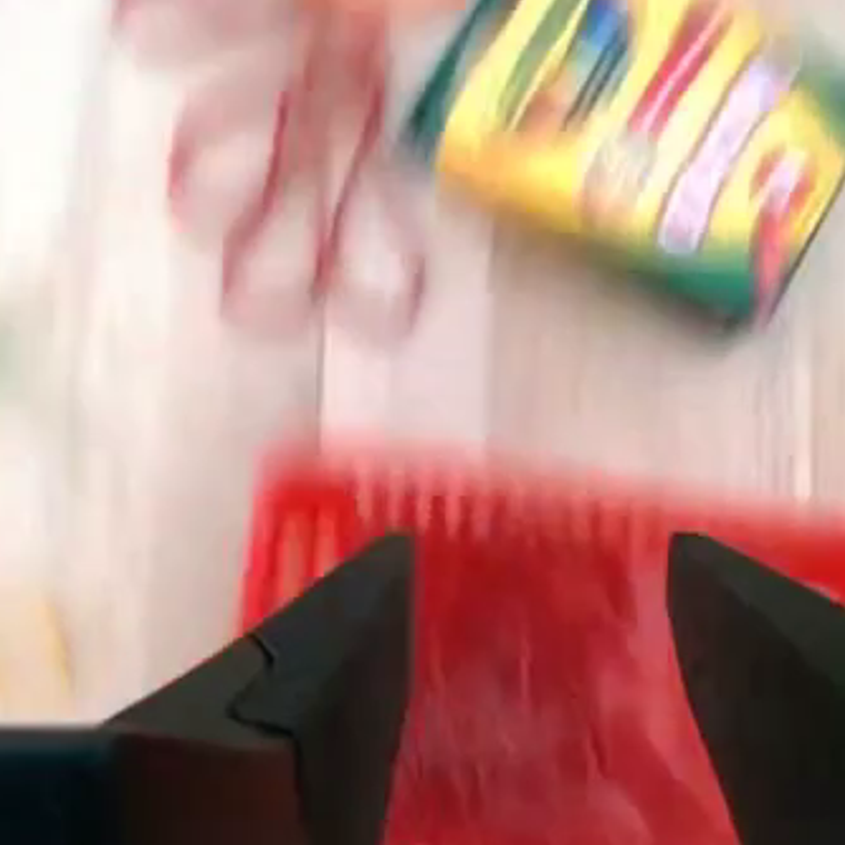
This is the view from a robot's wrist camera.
Compute the depth of the red basket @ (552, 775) in camera coordinates. Use a full sentence.
Answer: The range from the camera to the red basket is 0.218 meters.
The red basket sideways from the fingers: how far? Use a full sentence.
Answer: The lateral move that lines the hand up with the red basket is 0.011 meters right.
